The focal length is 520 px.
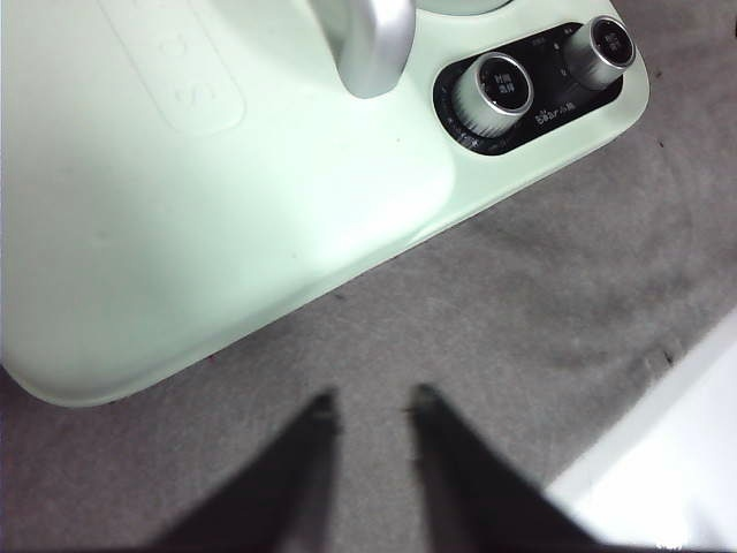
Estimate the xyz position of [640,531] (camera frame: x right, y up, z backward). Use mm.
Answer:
(147, -142, -293)

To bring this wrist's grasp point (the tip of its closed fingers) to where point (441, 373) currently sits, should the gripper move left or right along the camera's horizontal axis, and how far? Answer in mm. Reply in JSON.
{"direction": "right", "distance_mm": 33}

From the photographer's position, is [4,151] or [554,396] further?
[554,396]

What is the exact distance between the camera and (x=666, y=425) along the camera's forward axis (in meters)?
0.32

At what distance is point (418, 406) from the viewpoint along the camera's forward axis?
0.855 ft

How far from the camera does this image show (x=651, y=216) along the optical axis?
0.36 m

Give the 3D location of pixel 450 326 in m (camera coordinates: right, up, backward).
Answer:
(0.040, -0.027, -0.282)

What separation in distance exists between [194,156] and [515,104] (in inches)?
5.70

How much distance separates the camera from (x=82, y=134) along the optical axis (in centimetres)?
15.5

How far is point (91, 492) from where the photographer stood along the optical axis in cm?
20.6

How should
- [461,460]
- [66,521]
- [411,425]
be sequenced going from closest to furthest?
[461,460] → [66,521] → [411,425]

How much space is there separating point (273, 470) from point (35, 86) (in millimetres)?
139

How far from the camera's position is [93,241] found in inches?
5.89

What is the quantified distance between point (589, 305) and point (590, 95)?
123 mm

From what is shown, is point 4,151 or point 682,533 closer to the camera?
point 4,151

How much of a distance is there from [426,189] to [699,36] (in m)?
0.39

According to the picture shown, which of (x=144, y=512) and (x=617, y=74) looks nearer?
(x=144, y=512)

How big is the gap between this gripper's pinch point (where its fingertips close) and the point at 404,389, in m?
0.14

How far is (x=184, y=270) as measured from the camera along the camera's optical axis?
15.6 centimetres

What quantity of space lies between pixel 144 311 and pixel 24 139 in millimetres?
60

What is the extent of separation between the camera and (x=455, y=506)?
0.08 metres

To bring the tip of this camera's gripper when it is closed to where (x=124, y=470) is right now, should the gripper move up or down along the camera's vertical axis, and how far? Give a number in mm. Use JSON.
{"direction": "down", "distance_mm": 48}

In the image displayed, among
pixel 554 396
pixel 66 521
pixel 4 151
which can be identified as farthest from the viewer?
pixel 554 396

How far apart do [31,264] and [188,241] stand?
4.1cm

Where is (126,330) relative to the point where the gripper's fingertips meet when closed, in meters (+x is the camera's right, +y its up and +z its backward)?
(-0.071, 0.015, -0.024)

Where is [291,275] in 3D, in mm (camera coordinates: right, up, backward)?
(-28, 0, -168)

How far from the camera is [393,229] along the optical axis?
0.19m
